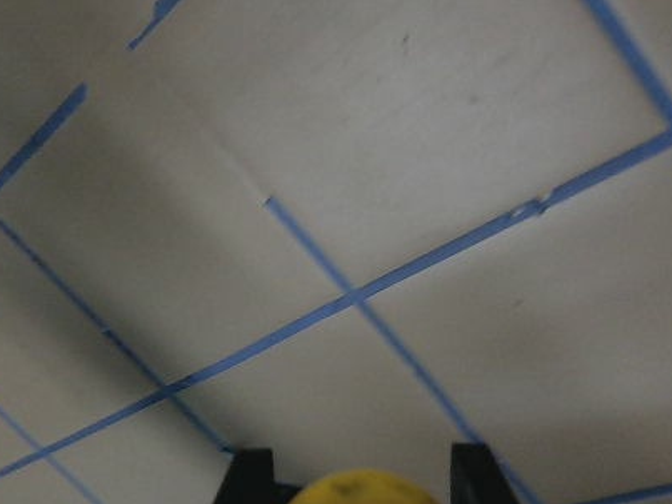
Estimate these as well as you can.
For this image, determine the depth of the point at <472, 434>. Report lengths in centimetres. 61.9
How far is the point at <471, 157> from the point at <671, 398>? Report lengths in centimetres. 21.9
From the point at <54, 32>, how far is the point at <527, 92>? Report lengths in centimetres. 31.7
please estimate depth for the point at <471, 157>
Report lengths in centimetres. 47.4
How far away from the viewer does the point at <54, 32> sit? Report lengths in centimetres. 51.6
